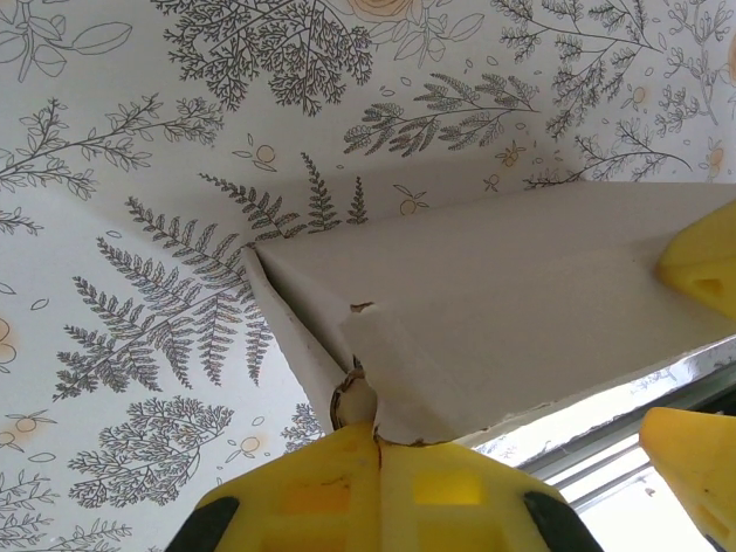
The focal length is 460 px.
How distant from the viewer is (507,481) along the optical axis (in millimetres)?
66

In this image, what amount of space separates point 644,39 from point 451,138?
0.14 metres

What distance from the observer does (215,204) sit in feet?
0.63

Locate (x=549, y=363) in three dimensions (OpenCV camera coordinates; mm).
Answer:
(37, 18, 92)

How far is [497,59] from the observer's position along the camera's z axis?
8.71 inches

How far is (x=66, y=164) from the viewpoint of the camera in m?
0.17

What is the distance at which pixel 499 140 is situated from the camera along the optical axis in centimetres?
23.6

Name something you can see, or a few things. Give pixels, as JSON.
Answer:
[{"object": "box", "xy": [521, 299]}]

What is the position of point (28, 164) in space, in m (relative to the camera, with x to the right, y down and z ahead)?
(-0.121, -0.040, 0.162)

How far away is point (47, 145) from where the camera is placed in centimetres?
16.3

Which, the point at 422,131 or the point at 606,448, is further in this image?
the point at 606,448

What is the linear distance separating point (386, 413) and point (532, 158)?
0.20 meters

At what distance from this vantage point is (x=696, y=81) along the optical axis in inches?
10.96

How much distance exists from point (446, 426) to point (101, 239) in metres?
0.16

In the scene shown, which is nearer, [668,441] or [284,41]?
[668,441]

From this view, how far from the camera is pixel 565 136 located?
0.25m

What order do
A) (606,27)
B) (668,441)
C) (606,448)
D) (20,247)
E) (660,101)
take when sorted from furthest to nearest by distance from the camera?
1. (606,448)
2. (660,101)
3. (606,27)
4. (20,247)
5. (668,441)

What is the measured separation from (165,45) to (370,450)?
164mm
